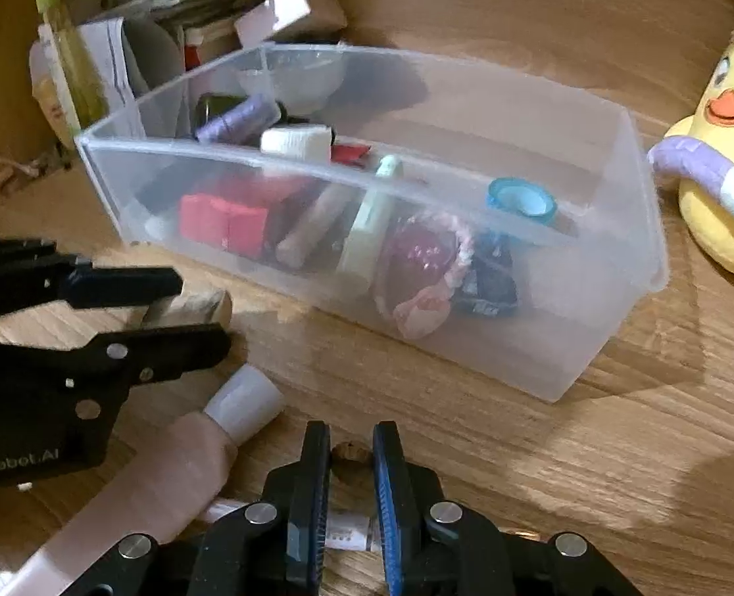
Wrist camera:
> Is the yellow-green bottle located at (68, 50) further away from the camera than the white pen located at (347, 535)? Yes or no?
yes
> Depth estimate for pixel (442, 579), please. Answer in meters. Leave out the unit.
0.061
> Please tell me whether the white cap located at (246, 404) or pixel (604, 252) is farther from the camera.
white cap located at (246, 404)
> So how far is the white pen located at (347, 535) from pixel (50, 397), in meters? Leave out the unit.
0.092
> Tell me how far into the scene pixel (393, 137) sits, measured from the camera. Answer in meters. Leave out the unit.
0.267
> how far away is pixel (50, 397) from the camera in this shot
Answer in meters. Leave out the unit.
0.077
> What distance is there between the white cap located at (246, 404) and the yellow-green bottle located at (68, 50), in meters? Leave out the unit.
0.372
